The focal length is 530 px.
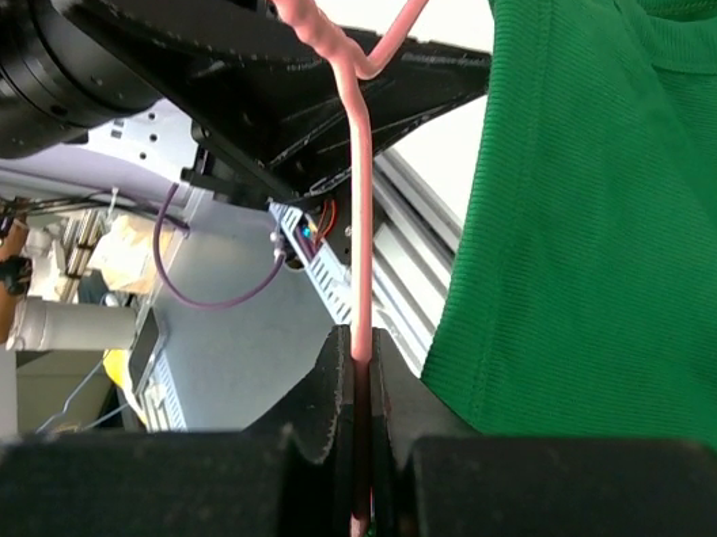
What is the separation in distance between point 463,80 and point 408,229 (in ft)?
1.001

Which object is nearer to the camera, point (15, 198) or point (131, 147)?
point (131, 147)

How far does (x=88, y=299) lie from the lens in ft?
4.182

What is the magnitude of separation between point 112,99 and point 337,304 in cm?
35.6

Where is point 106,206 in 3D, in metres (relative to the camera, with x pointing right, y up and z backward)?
(-0.374, 0.092, -0.793)

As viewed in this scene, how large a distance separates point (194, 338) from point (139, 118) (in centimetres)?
40.1

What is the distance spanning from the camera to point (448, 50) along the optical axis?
16.1 cm

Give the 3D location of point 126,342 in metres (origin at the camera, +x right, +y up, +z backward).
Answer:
(-0.425, -0.136, -0.981)

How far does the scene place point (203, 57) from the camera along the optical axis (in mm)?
147

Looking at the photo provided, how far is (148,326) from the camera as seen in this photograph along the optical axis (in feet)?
2.964

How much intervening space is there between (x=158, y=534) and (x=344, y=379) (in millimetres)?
74

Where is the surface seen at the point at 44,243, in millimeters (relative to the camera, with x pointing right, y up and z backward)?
(-842, 67, -1430)

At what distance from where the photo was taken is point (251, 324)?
2.149 ft

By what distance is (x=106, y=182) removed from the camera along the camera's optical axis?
2.539ft

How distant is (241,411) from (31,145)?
48.5 cm

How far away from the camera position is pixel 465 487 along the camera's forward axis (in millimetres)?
31

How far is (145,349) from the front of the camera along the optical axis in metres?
0.903

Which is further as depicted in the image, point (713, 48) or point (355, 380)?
point (713, 48)

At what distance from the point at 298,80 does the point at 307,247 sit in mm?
428

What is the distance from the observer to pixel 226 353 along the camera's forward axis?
697 millimetres

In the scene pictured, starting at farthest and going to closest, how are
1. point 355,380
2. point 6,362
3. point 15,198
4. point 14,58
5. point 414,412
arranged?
point 6,362 → point 15,198 → point 14,58 → point 355,380 → point 414,412

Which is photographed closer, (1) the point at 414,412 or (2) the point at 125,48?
(1) the point at 414,412

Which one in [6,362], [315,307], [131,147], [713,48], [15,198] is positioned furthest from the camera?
[6,362]
